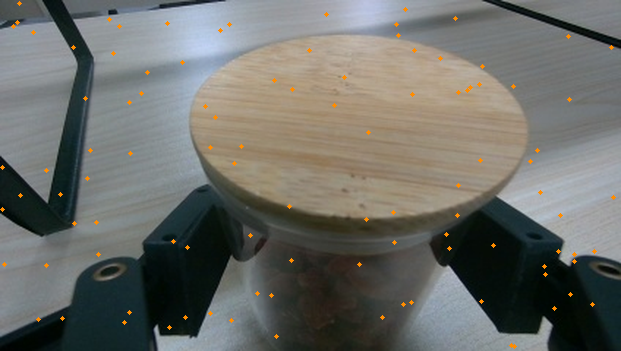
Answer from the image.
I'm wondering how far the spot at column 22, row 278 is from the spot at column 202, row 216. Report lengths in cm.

17.1

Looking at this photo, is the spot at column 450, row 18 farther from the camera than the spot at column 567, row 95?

Yes

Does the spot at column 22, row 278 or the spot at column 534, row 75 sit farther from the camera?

spot at column 534, row 75

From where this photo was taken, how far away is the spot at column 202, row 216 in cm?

7.7

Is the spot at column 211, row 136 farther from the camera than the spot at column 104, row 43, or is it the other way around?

spot at column 104, row 43

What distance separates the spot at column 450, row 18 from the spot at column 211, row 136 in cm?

51.1

